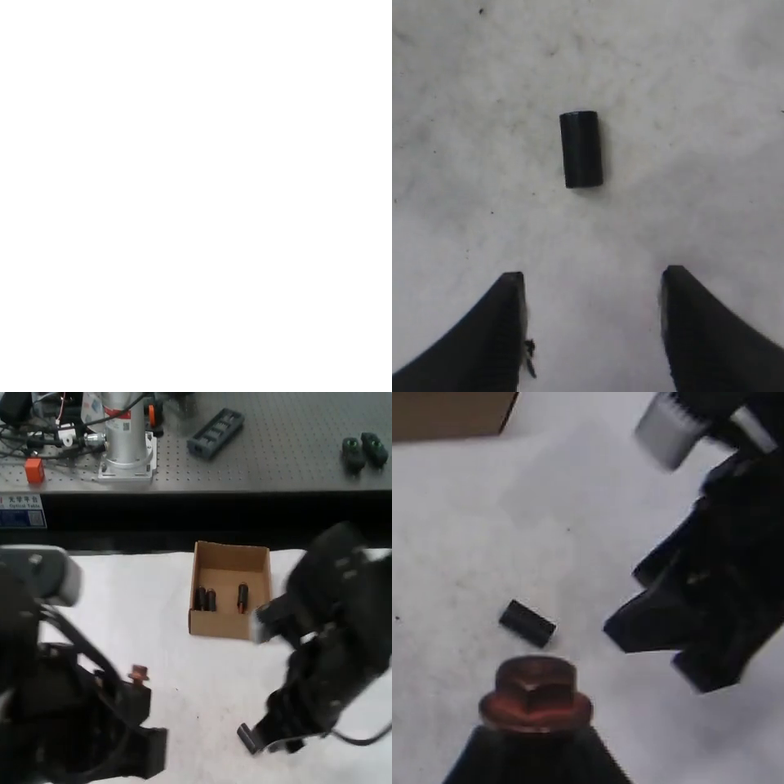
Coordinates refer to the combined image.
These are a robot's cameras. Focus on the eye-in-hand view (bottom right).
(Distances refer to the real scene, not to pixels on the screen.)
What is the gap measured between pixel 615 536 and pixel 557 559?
57 millimetres

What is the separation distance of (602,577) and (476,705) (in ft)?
0.467

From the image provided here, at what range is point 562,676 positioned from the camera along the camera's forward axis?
10.7 cm

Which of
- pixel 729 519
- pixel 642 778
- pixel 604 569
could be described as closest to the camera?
pixel 729 519

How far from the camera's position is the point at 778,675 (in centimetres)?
48.1

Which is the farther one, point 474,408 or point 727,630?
point 474,408

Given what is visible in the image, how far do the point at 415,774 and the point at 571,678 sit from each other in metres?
0.261

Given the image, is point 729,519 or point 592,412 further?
point 592,412

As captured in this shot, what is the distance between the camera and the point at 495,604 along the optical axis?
40.9 cm

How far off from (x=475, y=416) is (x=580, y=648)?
0.607 ft

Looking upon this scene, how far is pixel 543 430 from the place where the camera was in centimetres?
50.6

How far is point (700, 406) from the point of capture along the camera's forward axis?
255 mm

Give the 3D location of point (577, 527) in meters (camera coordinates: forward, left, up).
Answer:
(0.471, 0.008, 0.046)

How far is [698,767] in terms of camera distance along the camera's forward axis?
16.30 inches

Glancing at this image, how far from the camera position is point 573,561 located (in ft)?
1.486

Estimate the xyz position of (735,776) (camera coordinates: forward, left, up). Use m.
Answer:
(0.422, -0.097, -0.126)

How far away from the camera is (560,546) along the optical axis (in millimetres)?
455
